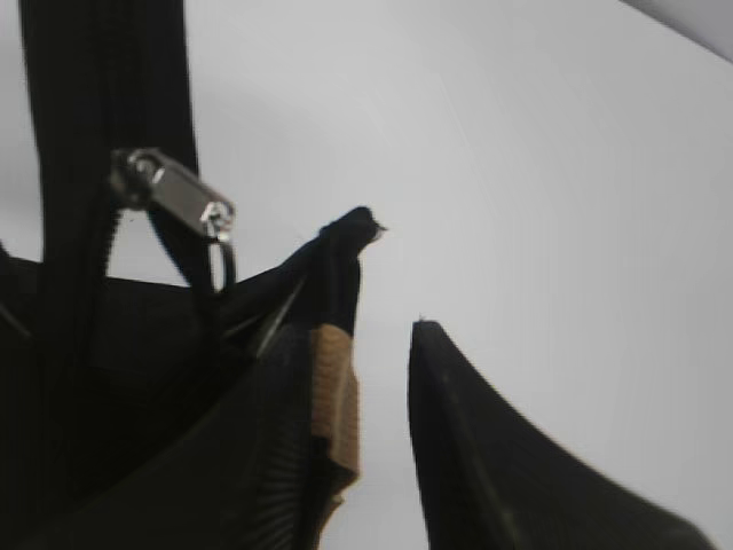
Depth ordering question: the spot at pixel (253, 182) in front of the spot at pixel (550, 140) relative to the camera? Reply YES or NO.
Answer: YES
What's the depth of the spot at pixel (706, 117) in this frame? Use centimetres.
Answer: 69.4 centimeters
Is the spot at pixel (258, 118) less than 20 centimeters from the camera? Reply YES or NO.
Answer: NO
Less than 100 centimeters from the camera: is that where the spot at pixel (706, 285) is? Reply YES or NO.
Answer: YES
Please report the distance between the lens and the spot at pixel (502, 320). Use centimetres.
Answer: 39.8 centimeters
